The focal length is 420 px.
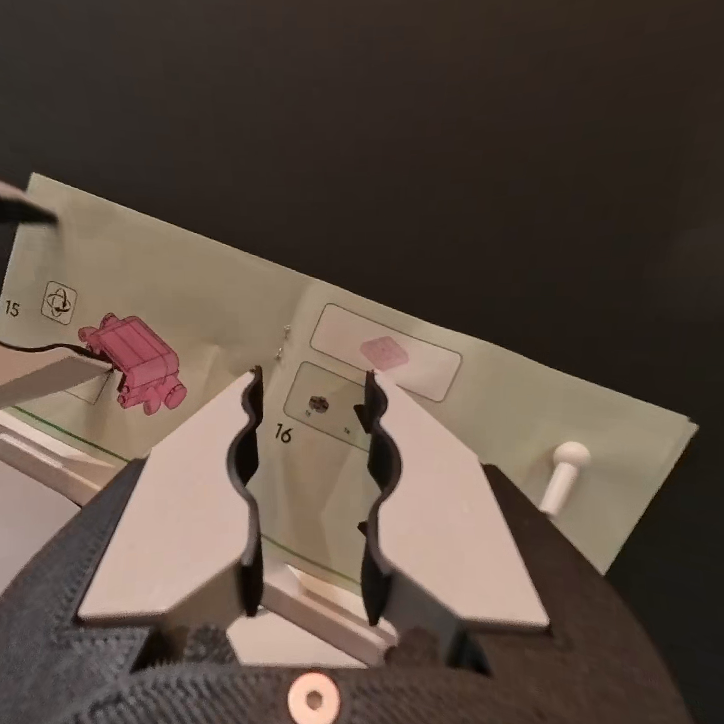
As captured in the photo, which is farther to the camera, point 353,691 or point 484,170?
point 484,170

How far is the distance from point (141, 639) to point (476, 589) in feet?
0.167

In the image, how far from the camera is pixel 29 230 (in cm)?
16.8

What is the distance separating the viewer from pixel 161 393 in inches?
6.26

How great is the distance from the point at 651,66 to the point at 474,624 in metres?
0.168

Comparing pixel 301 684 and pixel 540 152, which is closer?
pixel 301 684

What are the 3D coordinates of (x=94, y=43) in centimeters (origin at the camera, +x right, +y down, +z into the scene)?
(-10.3, -12.0, 16.5)

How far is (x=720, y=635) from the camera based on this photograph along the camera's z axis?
0.151m

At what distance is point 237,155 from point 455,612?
0.530 feet

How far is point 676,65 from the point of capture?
0.148m

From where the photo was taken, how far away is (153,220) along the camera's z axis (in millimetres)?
162

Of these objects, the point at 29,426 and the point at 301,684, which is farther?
the point at 29,426

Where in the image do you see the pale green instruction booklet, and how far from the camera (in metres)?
(205, 289), 0.159 metres

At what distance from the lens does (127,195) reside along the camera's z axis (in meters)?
0.165

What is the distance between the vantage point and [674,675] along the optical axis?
5.96 inches

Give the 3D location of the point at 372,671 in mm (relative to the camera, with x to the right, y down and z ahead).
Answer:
(1, 39, 49)

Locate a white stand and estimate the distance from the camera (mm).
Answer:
[43,452], 155 mm

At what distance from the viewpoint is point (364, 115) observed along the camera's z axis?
0.511 ft

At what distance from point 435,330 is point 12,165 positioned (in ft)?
0.603
